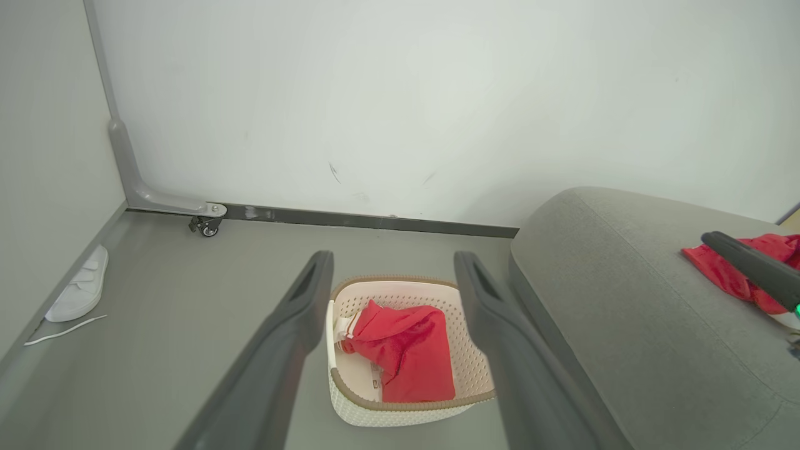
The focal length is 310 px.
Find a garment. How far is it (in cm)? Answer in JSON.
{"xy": [398, 338], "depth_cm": 55.0}
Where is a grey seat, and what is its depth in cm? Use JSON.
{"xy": [670, 350], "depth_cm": 44.4}
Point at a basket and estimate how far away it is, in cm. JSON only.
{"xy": [398, 292], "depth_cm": 59.2}
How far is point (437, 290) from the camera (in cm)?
60.6
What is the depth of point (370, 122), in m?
0.722
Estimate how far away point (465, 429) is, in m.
0.545
